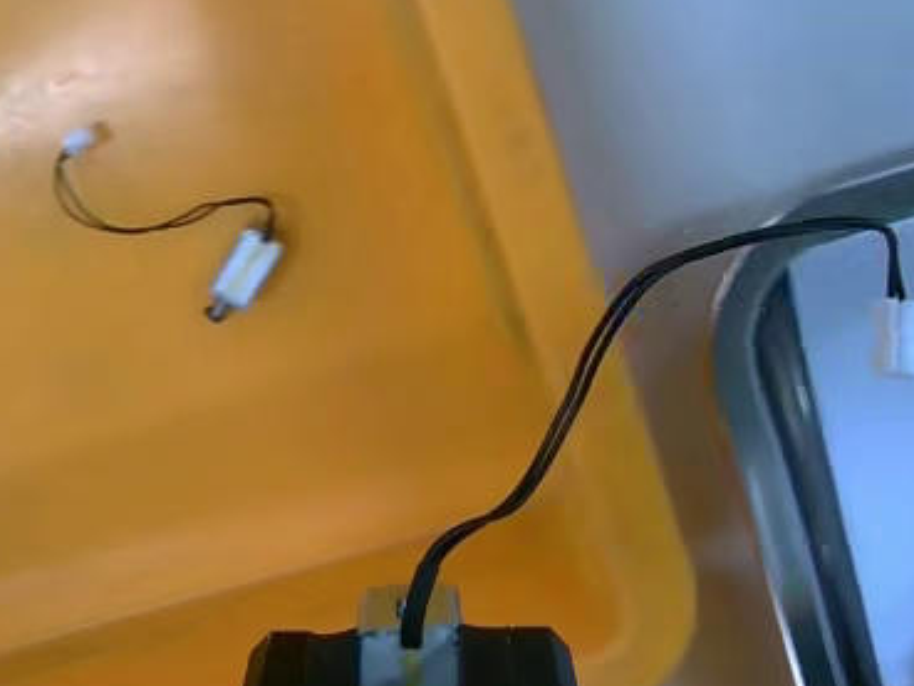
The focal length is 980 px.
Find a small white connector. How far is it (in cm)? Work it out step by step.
Position in the image: (902, 340)
Endpoints: (900, 374), (904, 300)
Apparent span = √((904 - 900)² + (374 - 300)²) = 74 px
True span ≈ 2.0 cm
Distance = focal length × true span / apparent span = 980 × 2.0 / 74 = 26.5 cm
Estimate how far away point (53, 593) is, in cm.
28.6
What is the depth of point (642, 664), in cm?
21.3
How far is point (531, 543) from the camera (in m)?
0.261
